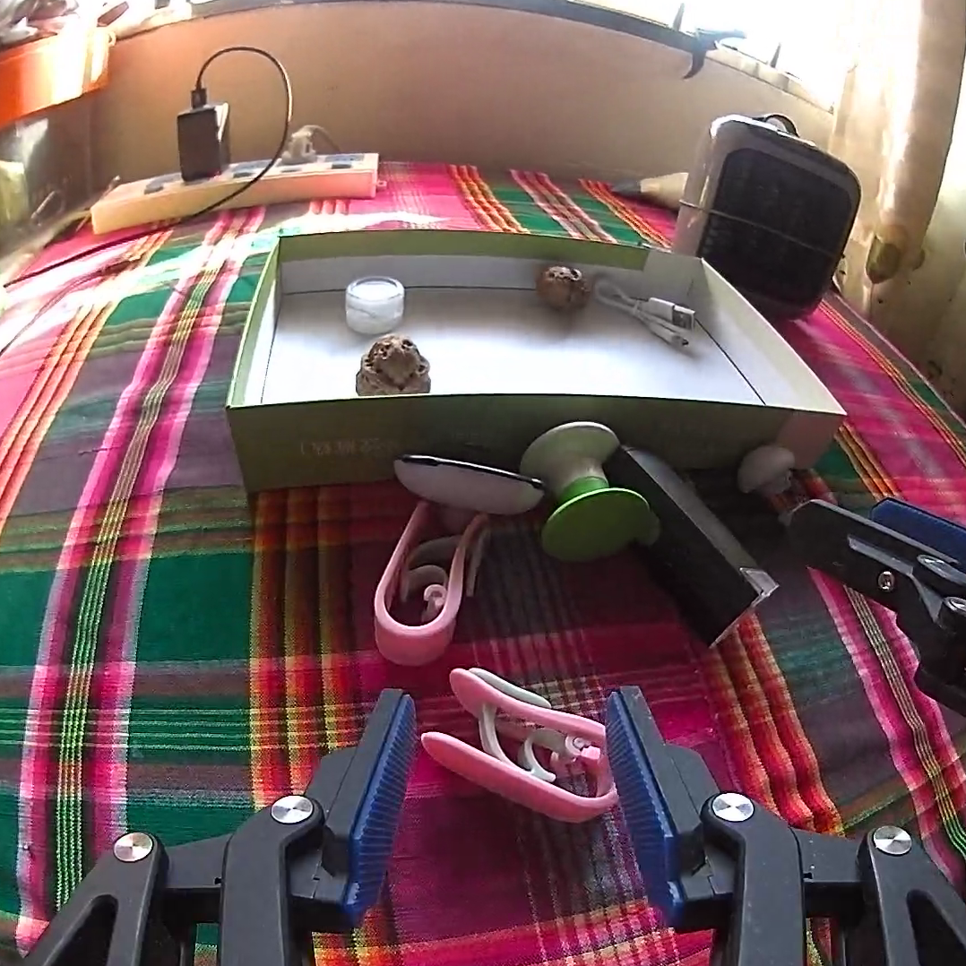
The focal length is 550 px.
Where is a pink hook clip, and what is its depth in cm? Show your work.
Location: (570, 738)
Endpoints: (505, 797), (549, 704)
Span in pixels = sqrt((549 - 505)**2 + (797 - 704)**2) = 103 px
True span ~ 2.4 cm
Distance from the camera = focal length * true span / span in pixels = 550 * 2.4 / 103 = 12.8 cm
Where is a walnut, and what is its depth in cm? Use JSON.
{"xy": [391, 366], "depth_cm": 17.9}
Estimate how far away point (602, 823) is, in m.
0.13
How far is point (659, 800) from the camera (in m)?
0.08
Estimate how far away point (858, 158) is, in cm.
39.5
